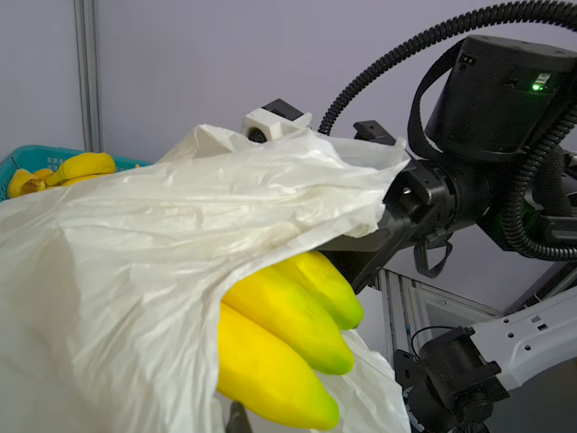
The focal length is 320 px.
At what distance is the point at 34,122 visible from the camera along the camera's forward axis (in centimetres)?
55.0

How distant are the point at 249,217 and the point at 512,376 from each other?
1.385ft

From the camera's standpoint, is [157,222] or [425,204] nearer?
[157,222]

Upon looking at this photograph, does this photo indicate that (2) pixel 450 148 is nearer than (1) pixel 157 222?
No

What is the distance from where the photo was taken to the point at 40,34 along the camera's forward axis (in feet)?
1.69

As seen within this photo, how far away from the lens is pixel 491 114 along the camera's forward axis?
0.22 m

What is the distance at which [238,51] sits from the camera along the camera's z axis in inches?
23.77

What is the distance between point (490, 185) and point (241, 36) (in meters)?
0.49

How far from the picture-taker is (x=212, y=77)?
2.062ft

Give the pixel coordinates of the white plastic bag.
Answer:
[56,301]

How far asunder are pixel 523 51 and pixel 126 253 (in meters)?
0.22

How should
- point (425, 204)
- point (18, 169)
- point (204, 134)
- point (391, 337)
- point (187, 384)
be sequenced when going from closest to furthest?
point (187, 384) → point (204, 134) → point (425, 204) → point (18, 169) → point (391, 337)

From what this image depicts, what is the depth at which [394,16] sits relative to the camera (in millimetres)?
556

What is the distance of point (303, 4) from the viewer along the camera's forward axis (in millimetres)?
561

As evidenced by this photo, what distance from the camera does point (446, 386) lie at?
1.435 feet

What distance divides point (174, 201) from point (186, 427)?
0.07 meters

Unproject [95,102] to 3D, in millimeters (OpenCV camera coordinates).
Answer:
(-432, -239, 670)

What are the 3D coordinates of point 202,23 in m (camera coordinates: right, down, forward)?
(-0.161, -0.326, 0.589)
